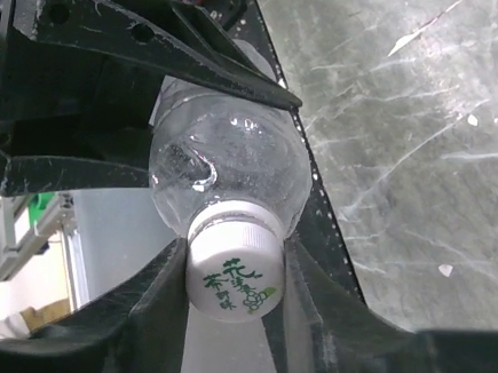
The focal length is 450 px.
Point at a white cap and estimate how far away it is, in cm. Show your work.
Location: (236, 269)
Edges: (235, 201), (235, 322)
Size in the image = 322 − 201 = 121 px
Actual size ≈ 3.8 cm
Distance from the camera = focal length × actual size ÷ size in the image = 450 × 3.8 ÷ 121 = 14.1 cm
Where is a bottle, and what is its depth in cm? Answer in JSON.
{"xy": [228, 167], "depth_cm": 16.3}
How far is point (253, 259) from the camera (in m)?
0.131
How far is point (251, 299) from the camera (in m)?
0.137
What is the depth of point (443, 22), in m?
0.331
